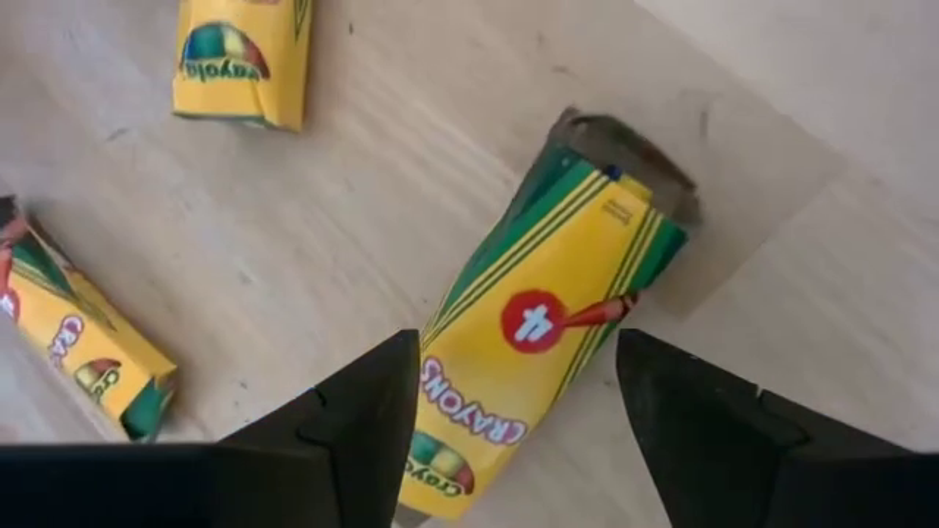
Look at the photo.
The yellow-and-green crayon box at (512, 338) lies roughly 0.2 inches from the fingertips.
